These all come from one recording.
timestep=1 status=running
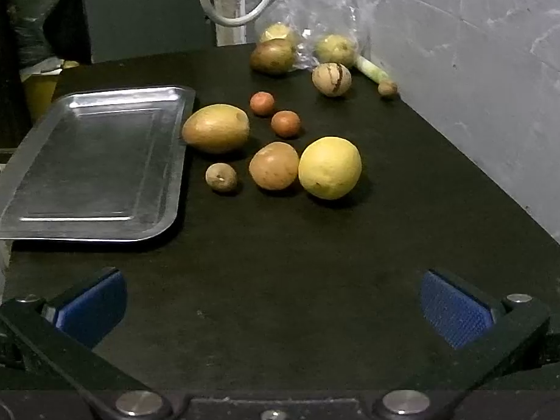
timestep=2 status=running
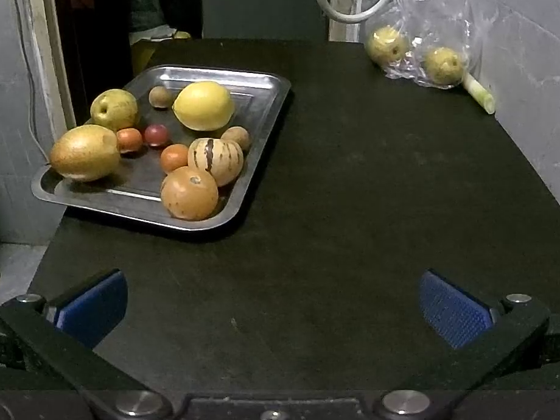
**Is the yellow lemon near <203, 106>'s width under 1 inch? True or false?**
false

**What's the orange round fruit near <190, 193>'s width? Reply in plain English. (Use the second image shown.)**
The breadth of the orange round fruit near <190, 193> is about 1.9 inches.

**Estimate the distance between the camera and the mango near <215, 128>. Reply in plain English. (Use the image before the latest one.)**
The camera is separated from the mango near <215, 128> by 18.1 inches.

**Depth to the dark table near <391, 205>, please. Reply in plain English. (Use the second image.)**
By my estimate, the dark table near <391, 205> is 15.9 inches from the camera.

